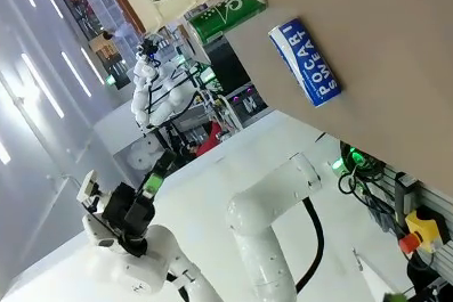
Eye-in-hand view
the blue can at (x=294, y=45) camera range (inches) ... 22.7
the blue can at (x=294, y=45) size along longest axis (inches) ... 5.2
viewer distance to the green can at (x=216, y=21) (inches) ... 25.6
